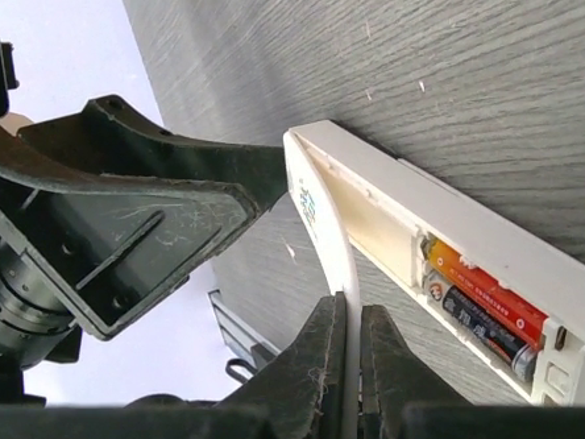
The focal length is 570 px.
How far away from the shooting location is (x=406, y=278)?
159 mm

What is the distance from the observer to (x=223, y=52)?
1.160 ft

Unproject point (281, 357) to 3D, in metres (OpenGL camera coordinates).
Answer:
(-0.002, -0.025, -0.104)

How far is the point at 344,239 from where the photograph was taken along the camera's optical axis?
6.08 inches

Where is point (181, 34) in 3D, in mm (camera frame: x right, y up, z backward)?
(-79, 134, -437)

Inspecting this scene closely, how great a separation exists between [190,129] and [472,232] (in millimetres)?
406

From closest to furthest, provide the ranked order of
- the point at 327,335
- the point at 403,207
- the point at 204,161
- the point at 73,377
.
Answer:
1. the point at 327,335
2. the point at 403,207
3. the point at 204,161
4. the point at 73,377

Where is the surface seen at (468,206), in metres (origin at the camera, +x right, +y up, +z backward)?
(0.051, 0.004, -0.159)

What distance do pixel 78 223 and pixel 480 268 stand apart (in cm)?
17.0

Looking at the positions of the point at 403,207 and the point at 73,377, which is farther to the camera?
the point at 73,377

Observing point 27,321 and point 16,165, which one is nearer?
point 16,165

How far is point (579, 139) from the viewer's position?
0.121m

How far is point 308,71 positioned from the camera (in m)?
0.248

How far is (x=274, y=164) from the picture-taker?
269mm

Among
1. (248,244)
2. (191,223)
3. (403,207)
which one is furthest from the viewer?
(248,244)

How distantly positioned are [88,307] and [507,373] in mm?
171

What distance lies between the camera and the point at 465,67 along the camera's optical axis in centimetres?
15.1

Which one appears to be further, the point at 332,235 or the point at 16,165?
the point at 16,165

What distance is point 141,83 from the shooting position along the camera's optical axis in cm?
70.3

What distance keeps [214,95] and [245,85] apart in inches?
3.15

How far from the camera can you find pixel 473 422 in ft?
0.105

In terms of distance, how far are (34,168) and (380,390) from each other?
189 mm
